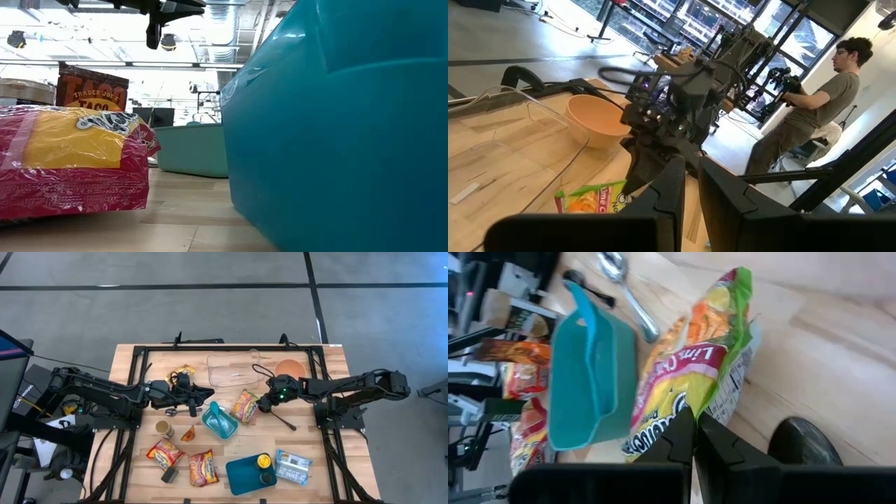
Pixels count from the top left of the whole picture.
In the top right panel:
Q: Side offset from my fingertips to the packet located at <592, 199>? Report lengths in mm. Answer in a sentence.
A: The arm's lateral step to align the jaws with the packet located at <592, 199> is 142 mm to the left.
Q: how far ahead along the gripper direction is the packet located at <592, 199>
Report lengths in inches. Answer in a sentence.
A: The forward offset of the packet located at <592, 199> from the gripper's fingertips along the tool axis is 8.1 in.
